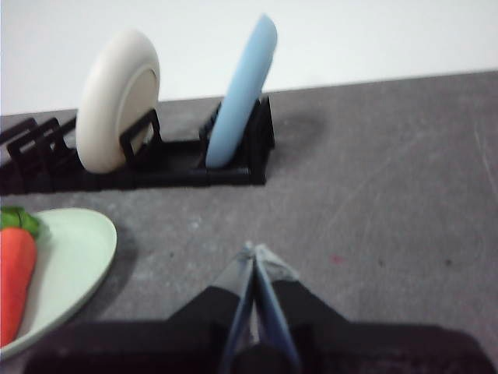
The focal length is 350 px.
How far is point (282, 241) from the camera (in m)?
0.342
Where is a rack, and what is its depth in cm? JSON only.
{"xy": [42, 165], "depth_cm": 49.3}
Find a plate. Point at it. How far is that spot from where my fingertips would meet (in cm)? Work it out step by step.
Where the fingertips would meet: pixel (254, 253), depth ≈ 13.4 cm
Plate: pixel (121, 86), depth ≈ 39.2 cm
Ahead = object depth − fingertip depth = 39.2 − 13.4 = 25.8 cm
Right of the fingertips ≈ -14.8 cm
Down from the fingertips ≈ -13.7 cm
Distance = √(ahead² + right² + down²) = √(25.8² + (-14.8)² + (-13.7)²) = 32.7 cm
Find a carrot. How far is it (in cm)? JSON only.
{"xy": [19, 226], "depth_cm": 37.1}
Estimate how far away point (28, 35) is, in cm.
79.1
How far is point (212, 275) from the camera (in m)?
0.318
